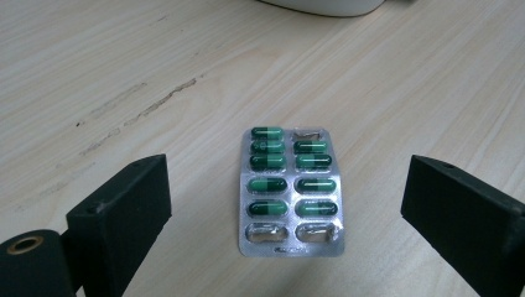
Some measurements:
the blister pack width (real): 59 mm
